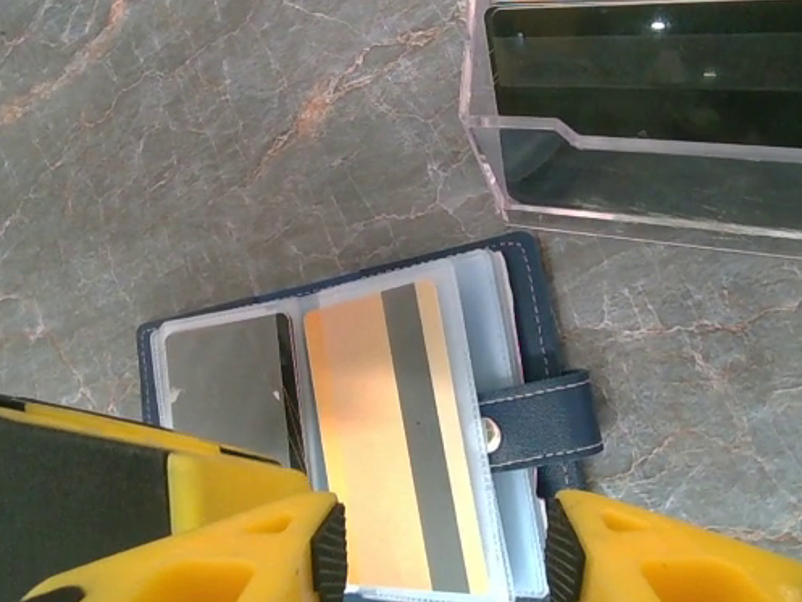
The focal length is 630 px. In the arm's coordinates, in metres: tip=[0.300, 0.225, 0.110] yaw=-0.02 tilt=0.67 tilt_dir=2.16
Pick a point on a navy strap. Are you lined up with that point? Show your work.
Navy strap: at (546, 420)
Going straight down, the gripper lands at: (567, 439)
Offset right in the image: about -0.006 m
Offset up in the image: about 0.004 m
Image right, in the arm's axes = (cos(yaw), sin(yaw)) = (cos(-0.02), sin(-0.02)) = (1.000, -0.020)
Image up, in the arm's axes = (-sin(yaw), cos(yaw)) = (0.020, 1.000)
Move = offset right * image right + offset up * image up = -0.006 * (1.000, -0.020) + 0.004 * (0.020, 1.000) = (-0.006, 0.004) m
Goal = tip + move = (0.300, 0.225) + (-0.006, 0.004) = (0.294, 0.229) m
Length of the move = sqrt((-0.006)^2 + 0.004^2) = 0.007 m
Lined up (within 0.02 m)? 0.007 < 0.02, so yes
